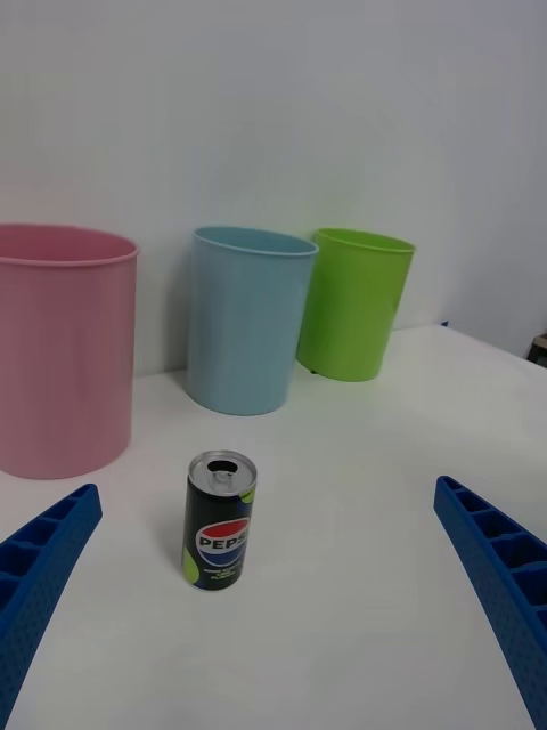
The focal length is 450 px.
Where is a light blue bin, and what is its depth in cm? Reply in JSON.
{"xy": [247, 302], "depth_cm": 53.3}
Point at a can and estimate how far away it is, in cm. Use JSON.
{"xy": [221, 495], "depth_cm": 31.6}
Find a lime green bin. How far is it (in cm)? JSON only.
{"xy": [353, 298], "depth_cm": 68.6}
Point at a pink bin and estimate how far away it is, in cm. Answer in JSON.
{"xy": [67, 317], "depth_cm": 38.0}
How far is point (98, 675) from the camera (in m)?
0.288
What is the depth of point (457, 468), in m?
0.553
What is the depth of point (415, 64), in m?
0.729
